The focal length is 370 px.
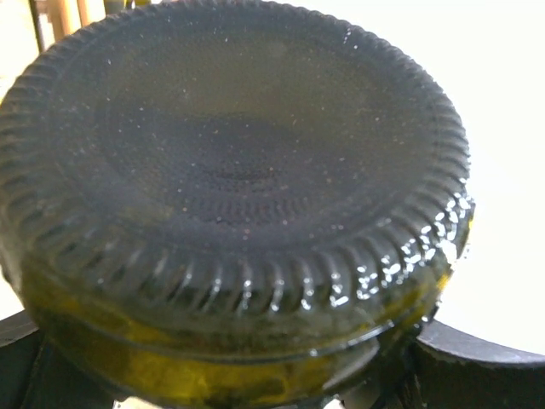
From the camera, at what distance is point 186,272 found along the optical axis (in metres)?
0.057

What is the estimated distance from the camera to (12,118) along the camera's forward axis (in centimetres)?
7.2

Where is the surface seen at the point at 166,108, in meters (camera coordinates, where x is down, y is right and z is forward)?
(-0.022, -0.024, 0.082)

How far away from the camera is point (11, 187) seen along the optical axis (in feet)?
0.210

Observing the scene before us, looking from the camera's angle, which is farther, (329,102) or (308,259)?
(329,102)

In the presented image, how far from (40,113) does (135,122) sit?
0.062 ft

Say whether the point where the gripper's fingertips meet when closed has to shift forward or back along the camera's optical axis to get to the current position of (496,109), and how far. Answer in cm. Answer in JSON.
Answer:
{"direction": "forward", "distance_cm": 61.4}

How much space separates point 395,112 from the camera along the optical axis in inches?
3.35

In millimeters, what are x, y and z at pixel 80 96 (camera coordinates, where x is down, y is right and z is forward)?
(-23, -42, 78)

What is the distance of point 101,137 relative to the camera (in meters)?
0.074

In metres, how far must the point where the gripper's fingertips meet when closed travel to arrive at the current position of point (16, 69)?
0.261

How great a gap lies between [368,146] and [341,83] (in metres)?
0.021

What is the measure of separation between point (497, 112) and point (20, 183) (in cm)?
88.3

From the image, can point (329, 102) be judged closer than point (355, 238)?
No

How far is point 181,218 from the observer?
0.065 meters

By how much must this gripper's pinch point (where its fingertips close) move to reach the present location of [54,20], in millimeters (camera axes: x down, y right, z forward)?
(-183, -172, 155)

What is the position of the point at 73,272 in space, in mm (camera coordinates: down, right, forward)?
(11, -32, 56)

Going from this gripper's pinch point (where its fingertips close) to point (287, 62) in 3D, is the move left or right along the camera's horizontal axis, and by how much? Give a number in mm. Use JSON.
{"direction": "right", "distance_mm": 20}

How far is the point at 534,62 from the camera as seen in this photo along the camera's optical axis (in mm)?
675

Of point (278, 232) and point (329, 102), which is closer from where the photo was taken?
point (278, 232)

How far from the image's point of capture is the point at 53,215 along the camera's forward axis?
0.200 ft

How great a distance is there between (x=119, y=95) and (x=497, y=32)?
2.403 ft

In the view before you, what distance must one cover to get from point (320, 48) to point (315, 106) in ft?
0.066

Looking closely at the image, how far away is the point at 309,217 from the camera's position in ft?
0.223
